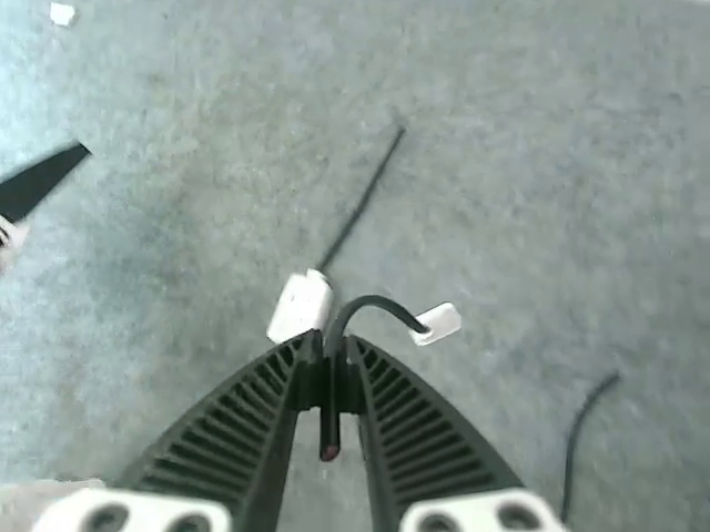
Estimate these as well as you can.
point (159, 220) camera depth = 414 mm
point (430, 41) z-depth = 416 mm
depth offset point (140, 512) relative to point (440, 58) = -339 mm
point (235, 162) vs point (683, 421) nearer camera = point (683, 421)
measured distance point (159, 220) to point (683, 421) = 395 mm
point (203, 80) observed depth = 448 mm
